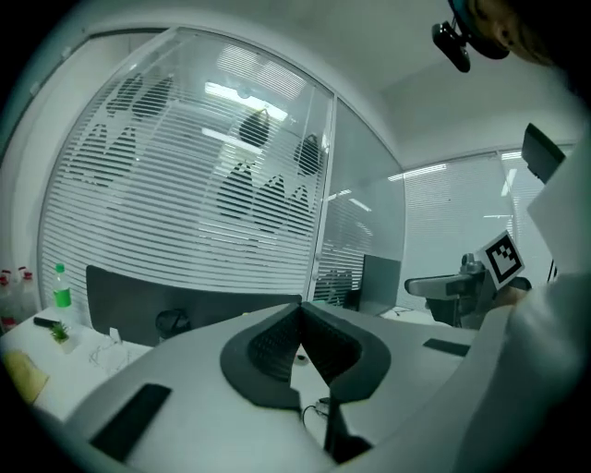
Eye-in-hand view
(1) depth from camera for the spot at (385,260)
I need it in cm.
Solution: 74.1
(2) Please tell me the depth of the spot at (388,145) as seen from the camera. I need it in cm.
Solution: 118.7
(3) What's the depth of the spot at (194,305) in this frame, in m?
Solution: 0.340
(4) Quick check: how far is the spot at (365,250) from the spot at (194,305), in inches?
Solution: 38.2
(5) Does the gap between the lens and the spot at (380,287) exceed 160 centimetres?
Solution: Nope
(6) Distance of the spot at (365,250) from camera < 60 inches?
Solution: Yep
